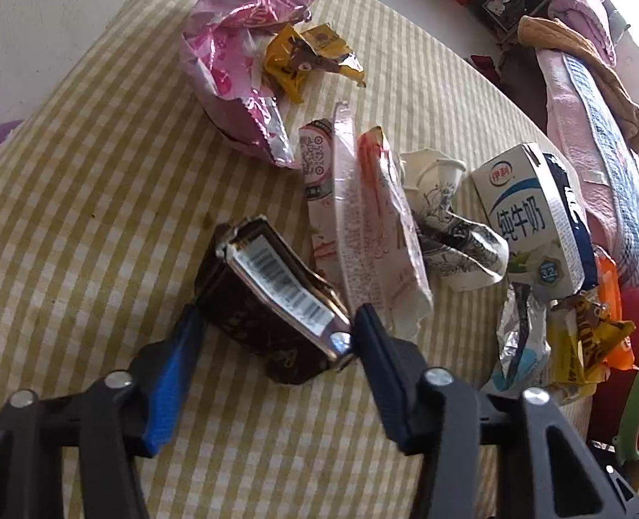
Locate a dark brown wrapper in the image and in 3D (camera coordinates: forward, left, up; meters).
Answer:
(265,304), at (0.100, 0.016, -0.013)

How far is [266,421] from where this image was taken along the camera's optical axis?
0.437 ft

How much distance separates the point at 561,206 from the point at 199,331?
0.818 ft

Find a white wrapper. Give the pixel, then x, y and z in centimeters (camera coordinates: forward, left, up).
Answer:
[371,231], at (14.5, -2.2, 1.2)

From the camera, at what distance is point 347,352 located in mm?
105

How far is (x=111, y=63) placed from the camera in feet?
0.436

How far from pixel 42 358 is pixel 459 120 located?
31.8 cm

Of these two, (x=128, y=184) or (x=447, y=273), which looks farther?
(x=447, y=273)

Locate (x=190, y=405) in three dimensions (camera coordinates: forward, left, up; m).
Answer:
(0.121, 0.049, -0.059)

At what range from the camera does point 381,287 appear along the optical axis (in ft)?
0.462

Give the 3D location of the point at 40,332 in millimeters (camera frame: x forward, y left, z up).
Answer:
(98, 104, -32)

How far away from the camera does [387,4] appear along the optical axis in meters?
1.160

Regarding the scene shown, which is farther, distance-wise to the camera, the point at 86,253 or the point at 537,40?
the point at 537,40

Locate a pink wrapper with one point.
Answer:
[231,57]

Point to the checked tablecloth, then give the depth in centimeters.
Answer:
(56, 186), 11.2 centimeters

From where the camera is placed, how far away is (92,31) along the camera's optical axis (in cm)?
35.9

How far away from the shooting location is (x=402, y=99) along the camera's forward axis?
8.98 inches

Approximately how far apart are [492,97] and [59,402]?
414 mm

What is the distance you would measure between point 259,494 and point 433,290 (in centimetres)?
14.1

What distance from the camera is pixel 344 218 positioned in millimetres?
141

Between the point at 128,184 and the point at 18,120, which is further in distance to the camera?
the point at 18,120
